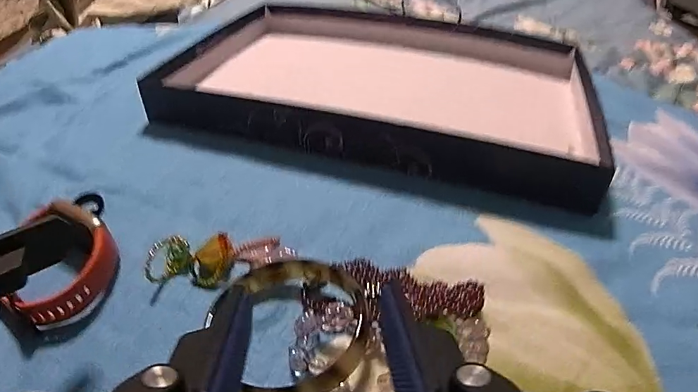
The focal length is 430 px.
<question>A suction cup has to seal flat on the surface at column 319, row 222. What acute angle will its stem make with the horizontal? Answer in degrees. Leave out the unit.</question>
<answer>90</answer>
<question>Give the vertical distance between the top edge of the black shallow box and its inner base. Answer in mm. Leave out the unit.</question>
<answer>28</answer>
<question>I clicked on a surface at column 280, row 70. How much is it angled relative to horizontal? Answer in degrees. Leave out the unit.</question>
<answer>1</answer>
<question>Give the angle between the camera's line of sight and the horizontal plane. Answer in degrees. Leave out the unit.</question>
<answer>41</answer>
